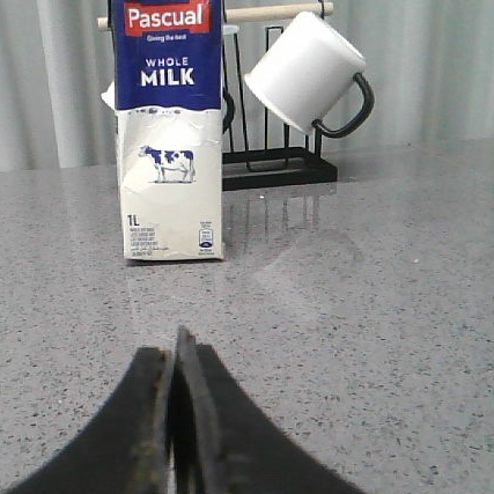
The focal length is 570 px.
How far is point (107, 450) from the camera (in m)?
0.076
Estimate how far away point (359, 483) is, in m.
0.213
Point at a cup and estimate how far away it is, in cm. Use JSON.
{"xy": [311, 66], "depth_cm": 53.6}
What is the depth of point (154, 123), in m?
0.386
